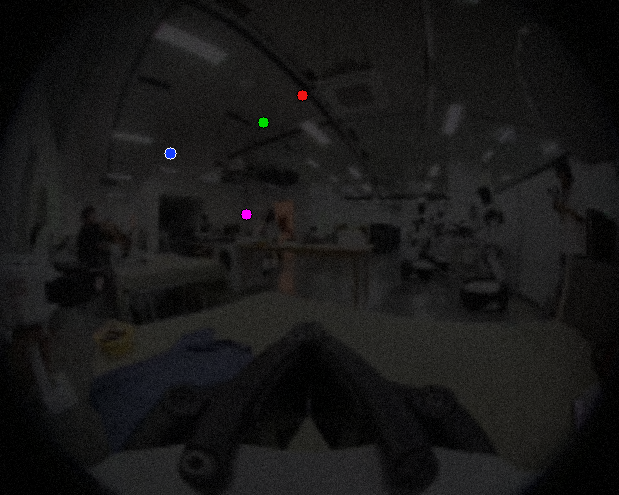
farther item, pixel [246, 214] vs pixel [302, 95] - Pixel [246, 214]
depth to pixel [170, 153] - 5.98 meters
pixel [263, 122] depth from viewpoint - 5.72 meters
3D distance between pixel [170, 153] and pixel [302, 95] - 6.35 meters
